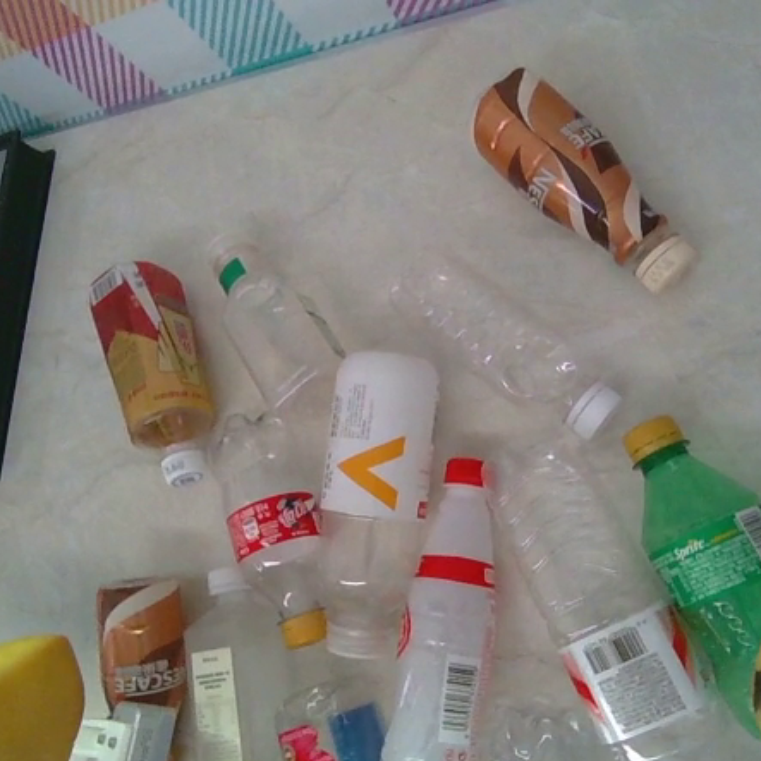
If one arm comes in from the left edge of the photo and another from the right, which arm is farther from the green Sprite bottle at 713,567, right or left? left
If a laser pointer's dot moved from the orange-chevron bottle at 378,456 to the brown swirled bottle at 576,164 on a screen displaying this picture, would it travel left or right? right
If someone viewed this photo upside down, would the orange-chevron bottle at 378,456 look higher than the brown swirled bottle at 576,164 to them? yes
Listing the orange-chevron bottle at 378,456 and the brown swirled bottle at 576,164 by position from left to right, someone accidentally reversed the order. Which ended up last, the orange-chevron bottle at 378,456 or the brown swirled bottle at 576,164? the orange-chevron bottle
